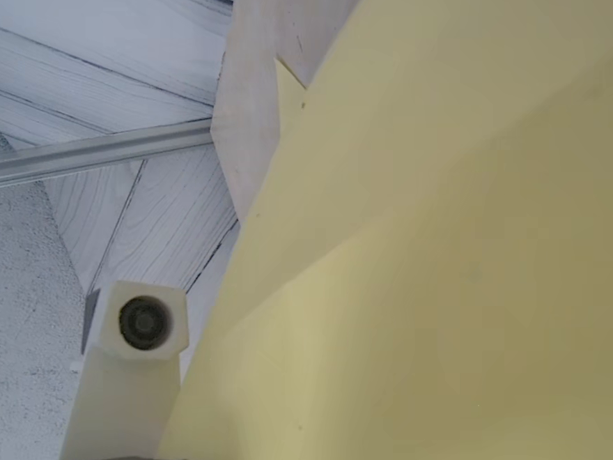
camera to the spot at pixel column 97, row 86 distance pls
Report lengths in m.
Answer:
Maybe 0.599 m.
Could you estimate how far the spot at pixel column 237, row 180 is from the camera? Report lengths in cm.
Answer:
That's 65.3 cm.
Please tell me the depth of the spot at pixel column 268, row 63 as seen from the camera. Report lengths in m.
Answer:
0.427 m from the camera.
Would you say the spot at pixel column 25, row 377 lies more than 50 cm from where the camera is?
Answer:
yes
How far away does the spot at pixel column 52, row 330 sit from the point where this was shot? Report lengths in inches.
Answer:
Roughly 27.4 in.
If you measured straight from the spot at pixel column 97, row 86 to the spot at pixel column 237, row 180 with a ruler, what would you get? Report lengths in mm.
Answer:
I'd say 175 mm.
